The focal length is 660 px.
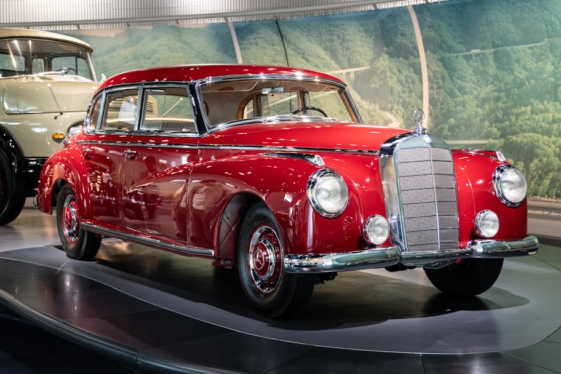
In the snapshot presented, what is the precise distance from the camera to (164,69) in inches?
195

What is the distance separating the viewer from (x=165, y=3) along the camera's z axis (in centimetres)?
1177

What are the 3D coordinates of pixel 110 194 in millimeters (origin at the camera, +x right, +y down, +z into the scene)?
(-1337, 56, 5162)

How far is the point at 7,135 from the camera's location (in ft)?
25.3

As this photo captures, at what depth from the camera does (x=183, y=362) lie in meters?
2.97

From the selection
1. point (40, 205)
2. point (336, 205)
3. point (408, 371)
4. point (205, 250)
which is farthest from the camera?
point (40, 205)

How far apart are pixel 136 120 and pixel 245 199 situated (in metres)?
1.43

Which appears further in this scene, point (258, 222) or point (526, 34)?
point (526, 34)

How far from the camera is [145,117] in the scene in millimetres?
4963

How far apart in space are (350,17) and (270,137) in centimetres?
680

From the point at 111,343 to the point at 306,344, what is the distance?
0.97 metres

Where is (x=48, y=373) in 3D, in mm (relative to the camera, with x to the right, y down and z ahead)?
(-1288, 1035, 3655)

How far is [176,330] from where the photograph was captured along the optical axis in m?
3.53

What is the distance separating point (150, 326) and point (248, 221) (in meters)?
0.82

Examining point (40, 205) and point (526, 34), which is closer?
point (40, 205)

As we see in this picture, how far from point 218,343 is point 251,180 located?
3.15 ft

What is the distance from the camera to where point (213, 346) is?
323 cm

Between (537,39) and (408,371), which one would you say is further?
(537,39)

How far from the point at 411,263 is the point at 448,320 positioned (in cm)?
43

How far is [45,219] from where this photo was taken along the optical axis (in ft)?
28.2

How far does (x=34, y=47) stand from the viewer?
823cm

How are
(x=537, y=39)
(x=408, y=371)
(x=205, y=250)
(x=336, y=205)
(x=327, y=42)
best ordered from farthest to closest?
1. (x=327, y=42)
2. (x=537, y=39)
3. (x=205, y=250)
4. (x=336, y=205)
5. (x=408, y=371)

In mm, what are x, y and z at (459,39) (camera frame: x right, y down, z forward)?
(2438, -2010, 8987)
